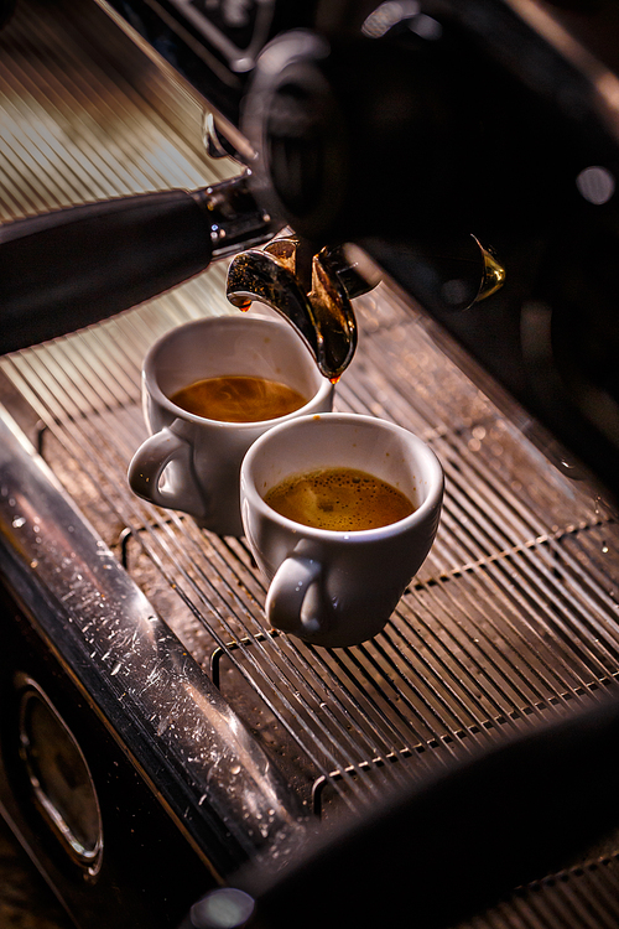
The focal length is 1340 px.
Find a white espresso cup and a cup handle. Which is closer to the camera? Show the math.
White espresso cup: at (331, 559), depth ≈ 42.6 cm
Cup handle: at (156, 466), depth ≈ 48.6 cm
Depths: 42.6 < 48.6
Answer: white espresso cup
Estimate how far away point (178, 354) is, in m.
0.53
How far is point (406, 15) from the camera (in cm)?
34.0
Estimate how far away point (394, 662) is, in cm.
45.6
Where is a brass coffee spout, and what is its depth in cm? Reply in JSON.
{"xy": [303, 295], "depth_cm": 39.4}
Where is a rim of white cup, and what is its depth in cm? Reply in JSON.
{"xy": [346, 534], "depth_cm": 42.4}
